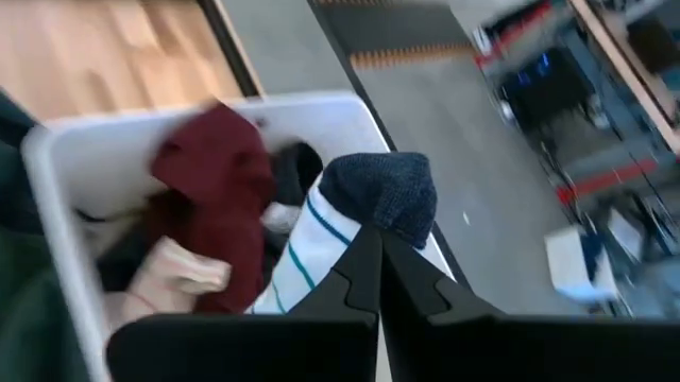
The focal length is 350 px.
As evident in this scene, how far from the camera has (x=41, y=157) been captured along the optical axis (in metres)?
0.215

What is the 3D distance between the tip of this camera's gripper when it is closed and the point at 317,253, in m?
0.028

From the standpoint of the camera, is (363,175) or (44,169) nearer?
(363,175)

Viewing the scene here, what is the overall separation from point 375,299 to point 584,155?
366.0 cm

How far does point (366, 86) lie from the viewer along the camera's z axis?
2070 mm

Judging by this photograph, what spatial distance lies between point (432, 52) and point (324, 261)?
2821 mm

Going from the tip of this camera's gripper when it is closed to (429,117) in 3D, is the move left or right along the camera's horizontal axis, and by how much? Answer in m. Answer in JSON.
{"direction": "right", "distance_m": 0.606}

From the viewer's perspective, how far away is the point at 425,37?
264.1 cm

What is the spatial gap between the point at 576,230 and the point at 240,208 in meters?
2.707

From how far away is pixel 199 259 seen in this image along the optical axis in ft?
1.001

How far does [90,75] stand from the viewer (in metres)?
0.463

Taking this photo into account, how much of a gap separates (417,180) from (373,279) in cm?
6.1

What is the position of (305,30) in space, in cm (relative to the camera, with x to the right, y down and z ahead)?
(-18.2, -91.1, 193.1)

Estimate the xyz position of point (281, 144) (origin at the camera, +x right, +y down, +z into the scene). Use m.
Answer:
(-0.067, -0.056, 0.407)

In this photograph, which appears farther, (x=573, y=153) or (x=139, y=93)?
(x=573, y=153)

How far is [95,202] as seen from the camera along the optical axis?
31.6 cm

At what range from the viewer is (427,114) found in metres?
2.318

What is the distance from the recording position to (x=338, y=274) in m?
0.072

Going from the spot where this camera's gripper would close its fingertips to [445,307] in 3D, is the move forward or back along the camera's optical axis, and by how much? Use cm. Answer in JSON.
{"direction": "back", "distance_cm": 5.0}

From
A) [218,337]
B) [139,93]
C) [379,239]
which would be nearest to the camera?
[218,337]

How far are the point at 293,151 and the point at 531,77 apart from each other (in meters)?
3.076

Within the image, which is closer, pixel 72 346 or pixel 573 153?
pixel 72 346

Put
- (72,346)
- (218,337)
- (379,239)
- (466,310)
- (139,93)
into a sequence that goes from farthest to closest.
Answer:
(139,93) → (72,346) → (379,239) → (466,310) → (218,337)

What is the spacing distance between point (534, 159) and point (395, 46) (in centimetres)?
157.5

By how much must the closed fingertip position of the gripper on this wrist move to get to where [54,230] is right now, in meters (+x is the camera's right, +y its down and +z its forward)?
(-0.183, 0.005, 0.099)

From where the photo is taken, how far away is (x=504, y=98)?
3.014 meters

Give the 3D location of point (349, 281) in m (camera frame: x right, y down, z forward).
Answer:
(0.002, 0.018, 0.069)
